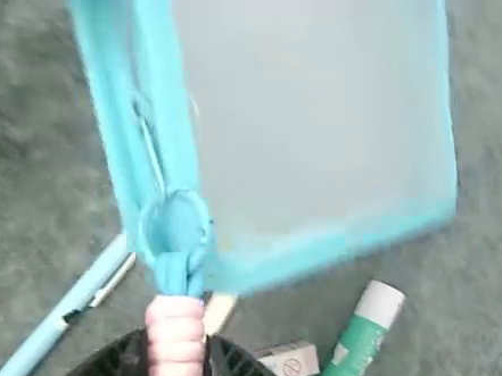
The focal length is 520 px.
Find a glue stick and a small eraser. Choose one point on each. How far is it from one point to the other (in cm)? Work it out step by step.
Glue stick: pixel (353, 353), depth ≈ 28.5 cm
Small eraser: pixel (285, 364), depth ≈ 28.3 cm
Offset across the image ≈ 3.8 cm
Depth offset = 28.5 - 28.3 = 0.2 cm
Total distance = √(offset across the image² + depth offset²) = √(3.8² + 0.2²) = 3.8 cm
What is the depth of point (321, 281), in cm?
29.3
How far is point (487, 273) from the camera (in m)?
0.317
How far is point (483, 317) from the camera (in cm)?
31.7
